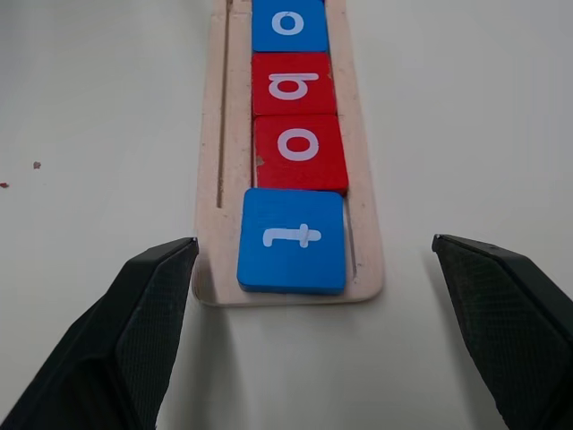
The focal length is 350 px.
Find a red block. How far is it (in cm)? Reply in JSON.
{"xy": [293, 84], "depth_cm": 14.4}
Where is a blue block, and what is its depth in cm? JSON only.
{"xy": [291, 250], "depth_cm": 10.8}
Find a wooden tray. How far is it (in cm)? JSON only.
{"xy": [226, 161], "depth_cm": 14.0}
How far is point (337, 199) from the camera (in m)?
0.12
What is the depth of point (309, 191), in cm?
11.9
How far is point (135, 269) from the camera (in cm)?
7.4
